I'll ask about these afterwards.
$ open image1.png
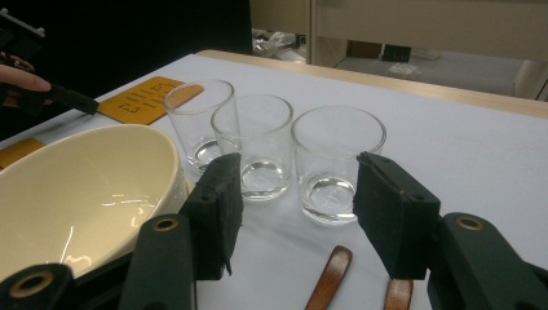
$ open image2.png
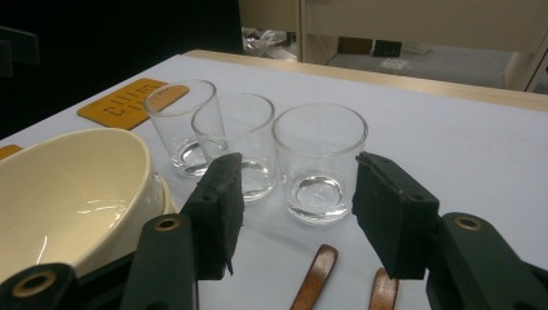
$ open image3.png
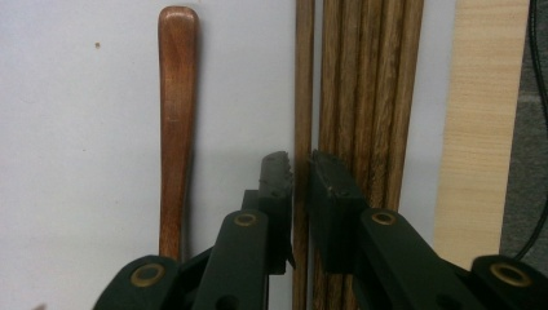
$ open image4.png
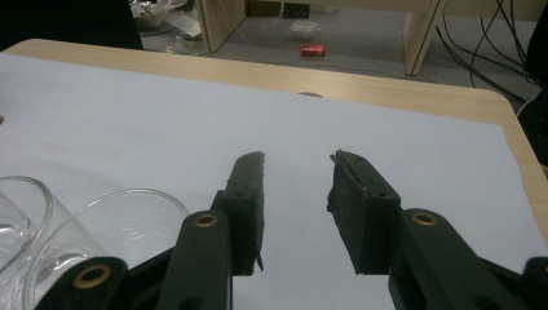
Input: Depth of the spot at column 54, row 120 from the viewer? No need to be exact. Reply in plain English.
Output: The camera depth at the spot at column 54, row 120 is 325 millimeters.
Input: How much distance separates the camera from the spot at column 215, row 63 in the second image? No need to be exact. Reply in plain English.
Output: In camera coordinates, the spot at column 215, row 63 in the second image has a depth of 571 millimeters.
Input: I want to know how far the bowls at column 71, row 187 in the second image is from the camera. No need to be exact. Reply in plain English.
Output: In camera coordinates, the bowls at column 71, row 187 in the second image has a depth of 196 millimeters.
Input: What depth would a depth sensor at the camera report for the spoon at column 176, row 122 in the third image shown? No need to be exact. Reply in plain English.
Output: From where the picture was taken, the spoon at column 176, row 122 in the third image shown is about 111 millimeters away.
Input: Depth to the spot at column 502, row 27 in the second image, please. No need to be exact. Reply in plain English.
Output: In camera coordinates, the spot at column 502, row 27 in the second image has a depth of 1268 millimeters.
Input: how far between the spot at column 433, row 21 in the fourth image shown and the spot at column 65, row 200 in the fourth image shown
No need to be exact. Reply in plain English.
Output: Going straight from the spot at column 433, row 21 in the fourth image shown to the spot at column 65, row 200 in the fourth image shown covers 1599 millimeters.
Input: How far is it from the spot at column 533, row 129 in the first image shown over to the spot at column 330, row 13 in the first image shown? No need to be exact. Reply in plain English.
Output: The spot at column 533, row 129 in the first image shown and the spot at column 330, row 13 in the first image shown are 1526 millimeters apart.
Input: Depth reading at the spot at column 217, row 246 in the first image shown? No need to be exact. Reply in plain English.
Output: Looking through the camera, the spot at column 217, row 246 in the first image shown is about 73 millimeters away.
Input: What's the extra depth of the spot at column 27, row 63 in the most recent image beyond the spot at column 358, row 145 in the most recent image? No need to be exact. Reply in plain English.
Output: Relative to the spot at column 358, row 145 in the most recent image, the spot at column 27, row 63 in the most recent image is further back by 137 millimeters.
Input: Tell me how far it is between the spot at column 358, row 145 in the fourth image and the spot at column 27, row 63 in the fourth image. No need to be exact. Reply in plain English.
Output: The spot at column 27, row 63 in the fourth image lies at a distance from the spot at column 358, row 145 in the fourth image of about 493 millimeters.
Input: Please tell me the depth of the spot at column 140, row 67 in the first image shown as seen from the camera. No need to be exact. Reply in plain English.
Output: The spot at column 140, row 67 in the first image shown lies at roughly 1096 millimeters from the camera.
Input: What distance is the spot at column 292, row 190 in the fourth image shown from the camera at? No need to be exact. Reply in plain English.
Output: The spot at column 292, row 190 in the fourth image shown is at a depth of 248 millimeters.
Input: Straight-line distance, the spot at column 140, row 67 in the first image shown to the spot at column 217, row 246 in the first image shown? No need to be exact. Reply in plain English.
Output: The distance from the spot at column 140, row 67 in the first image shown to the spot at column 217, row 246 in the first image shown is 1202 millimeters.
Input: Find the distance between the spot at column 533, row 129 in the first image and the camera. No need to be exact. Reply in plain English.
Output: The estimated depth of the spot at column 533, row 129 in the first image from the camera is 335 millimeters.
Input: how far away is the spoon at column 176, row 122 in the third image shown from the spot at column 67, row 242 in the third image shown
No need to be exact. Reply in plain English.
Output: Between the spot at column 67, row 242 in the third image shown and the spoon at column 176, row 122 in the third image shown, the distance is 76 millimeters.
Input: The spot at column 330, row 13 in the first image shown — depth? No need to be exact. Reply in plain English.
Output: The spot at column 330, row 13 in the first image shown appears at a camera distance of 1634 millimeters.
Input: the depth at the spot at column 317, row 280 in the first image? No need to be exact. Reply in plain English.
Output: Along the camera's viewing axis, the spot at column 317, row 280 in the first image is 214 millimeters out.
